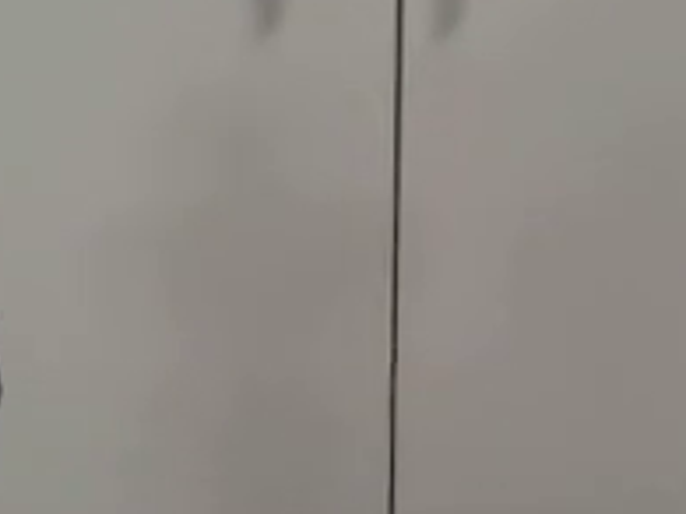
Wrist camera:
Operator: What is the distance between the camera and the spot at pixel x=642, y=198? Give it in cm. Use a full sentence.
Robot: From the lens, the spot at pixel x=642, y=198 is about 59.0 cm away.
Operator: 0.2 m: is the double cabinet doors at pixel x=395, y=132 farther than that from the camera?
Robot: yes
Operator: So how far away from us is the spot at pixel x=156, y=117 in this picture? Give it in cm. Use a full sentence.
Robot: The spot at pixel x=156, y=117 sits 56.4 cm from the camera.
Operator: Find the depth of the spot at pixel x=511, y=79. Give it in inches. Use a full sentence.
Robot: In this image, the depth of the spot at pixel x=511, y=79 is roughly 21.8 in.
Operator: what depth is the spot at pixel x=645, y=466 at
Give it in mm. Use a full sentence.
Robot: Relative to the camera, the spot at pixel x=645, y=466 sits at a depth of 696 mm.
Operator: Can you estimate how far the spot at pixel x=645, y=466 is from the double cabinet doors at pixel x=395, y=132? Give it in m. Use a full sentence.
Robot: The distance from the double cabinet doors at pixel x=395, y=132 to the spot at pixel x=645, y=466 is 0.278 m.
